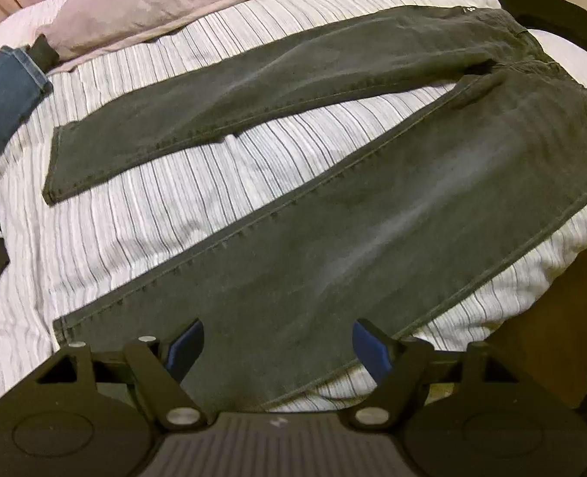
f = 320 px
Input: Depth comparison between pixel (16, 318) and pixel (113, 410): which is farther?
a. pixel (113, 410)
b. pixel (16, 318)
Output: b
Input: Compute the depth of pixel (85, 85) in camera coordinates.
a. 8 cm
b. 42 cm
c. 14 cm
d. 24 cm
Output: b
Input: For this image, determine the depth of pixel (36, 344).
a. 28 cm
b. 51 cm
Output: a
